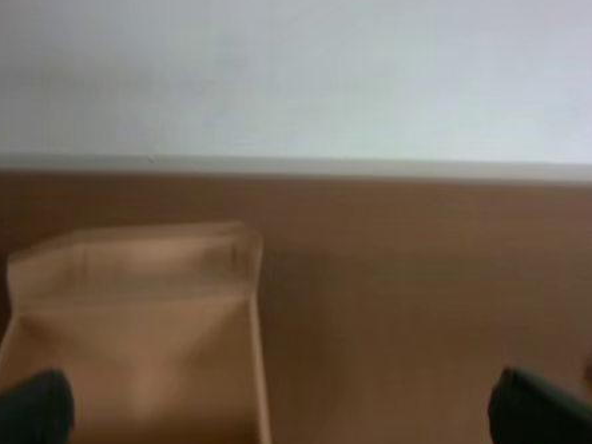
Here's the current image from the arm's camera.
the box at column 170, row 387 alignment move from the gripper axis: left by 11 centimetres, then down by 23 centimetres
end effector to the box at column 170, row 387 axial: 23 centimetres
